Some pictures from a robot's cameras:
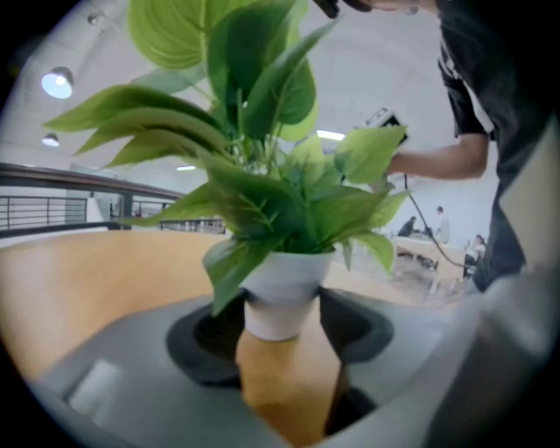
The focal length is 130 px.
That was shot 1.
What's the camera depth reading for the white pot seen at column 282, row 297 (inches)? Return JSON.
{"result_in": 3.6}
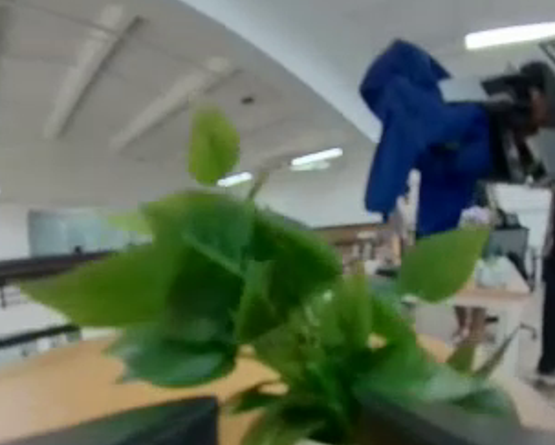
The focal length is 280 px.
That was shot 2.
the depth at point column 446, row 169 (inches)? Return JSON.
{"result_in": 10.0}
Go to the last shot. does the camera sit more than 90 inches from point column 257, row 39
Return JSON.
{"result": false}
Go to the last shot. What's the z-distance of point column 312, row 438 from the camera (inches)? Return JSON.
{"result_in": 6.0}
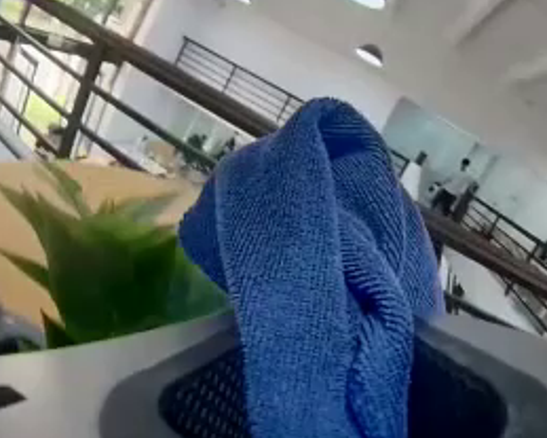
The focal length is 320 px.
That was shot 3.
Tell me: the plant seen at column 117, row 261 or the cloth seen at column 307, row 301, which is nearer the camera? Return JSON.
{"result": "cloth"}
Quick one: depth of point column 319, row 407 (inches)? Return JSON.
{"result_in": 3.2}
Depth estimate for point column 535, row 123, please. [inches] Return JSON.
{"result_in": 150.7}
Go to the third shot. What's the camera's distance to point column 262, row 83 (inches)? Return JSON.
{"result_in": 203.8}
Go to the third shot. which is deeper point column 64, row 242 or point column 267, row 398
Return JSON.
{"result": "point column 64, row 242"}
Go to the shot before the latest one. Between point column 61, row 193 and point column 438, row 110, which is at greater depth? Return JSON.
{"result": "point column 61, row 193"}
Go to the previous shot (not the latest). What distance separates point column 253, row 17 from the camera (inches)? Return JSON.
{"result_in": 58.6}
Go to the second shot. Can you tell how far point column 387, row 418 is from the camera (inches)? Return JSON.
{"result_in": 2.4}
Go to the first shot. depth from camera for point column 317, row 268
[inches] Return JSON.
{"result_in": 4.1}
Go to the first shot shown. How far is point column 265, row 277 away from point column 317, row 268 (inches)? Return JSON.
{"result_in": 1.8}
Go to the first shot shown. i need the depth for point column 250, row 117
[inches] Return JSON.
{"result_in": 2.6}
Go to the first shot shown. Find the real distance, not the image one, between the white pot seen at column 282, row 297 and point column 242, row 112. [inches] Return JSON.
{"result_in": 4.9}
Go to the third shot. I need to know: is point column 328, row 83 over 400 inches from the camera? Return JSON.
{"result": false}
